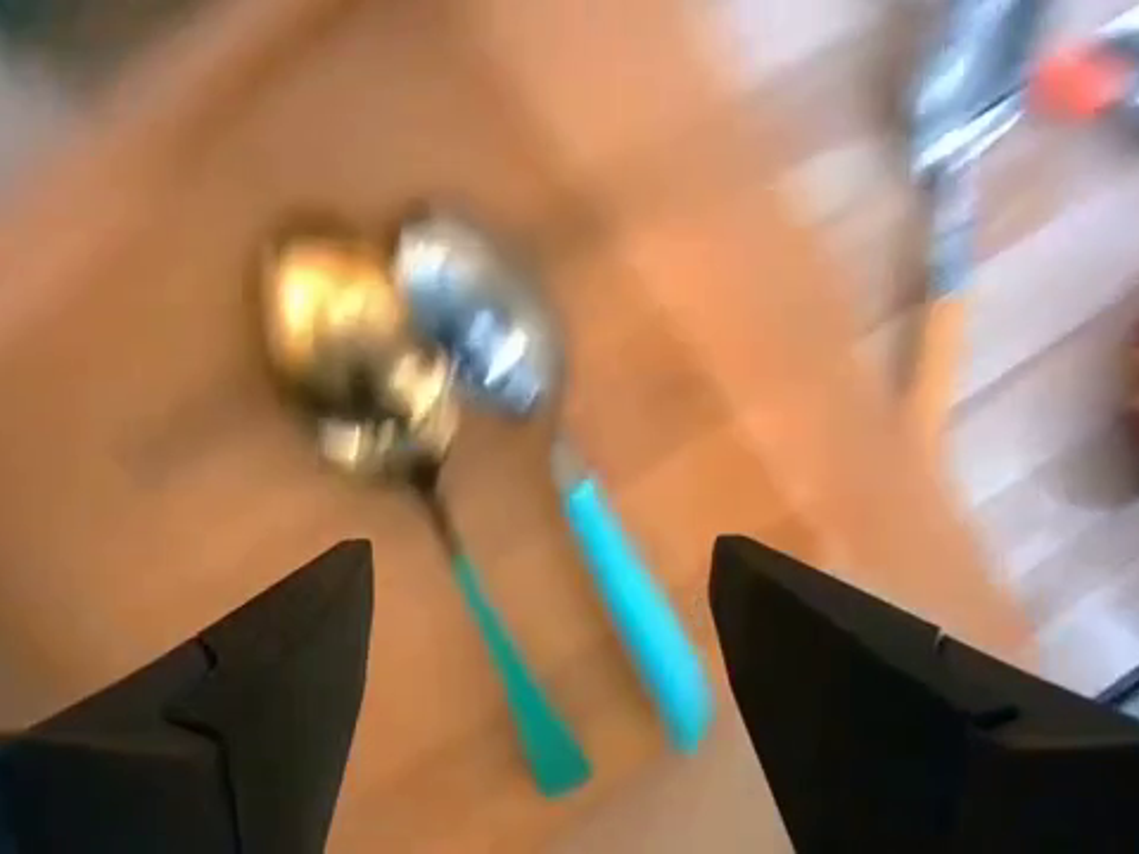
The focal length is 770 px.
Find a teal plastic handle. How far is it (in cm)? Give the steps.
Location: (641, 613)
Endpoints: (614, 625), (668, 599)
Span in the image = sqrt((668 - 614)^2 + (625 - 599)^2) = 60 px
Real span ≈ 1.9 cm
Depth = focal length * real span / span in the image = 770 * 1.9 / 60 = 24.4 cm
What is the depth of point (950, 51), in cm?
20.1
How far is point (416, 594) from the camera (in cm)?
22.2
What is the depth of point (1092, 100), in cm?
23.6
